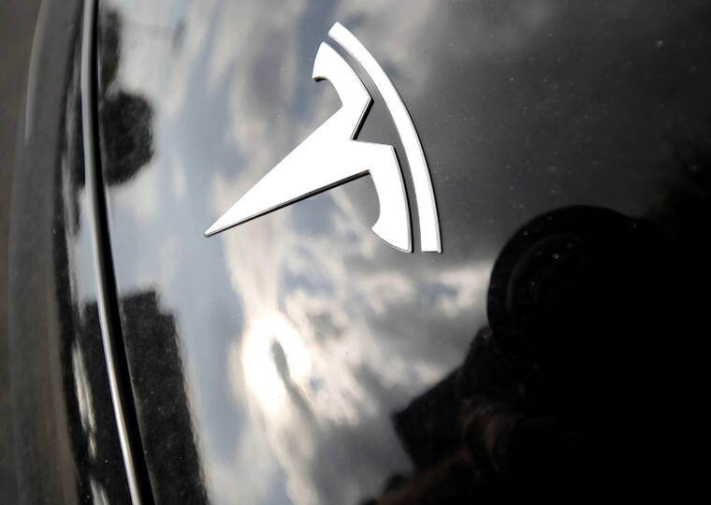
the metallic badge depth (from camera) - 13 inches.
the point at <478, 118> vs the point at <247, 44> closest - The point at <478, 118>.
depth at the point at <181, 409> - 14 inches.
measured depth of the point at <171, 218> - 14 inches.
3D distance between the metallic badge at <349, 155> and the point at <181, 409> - 4 inches.
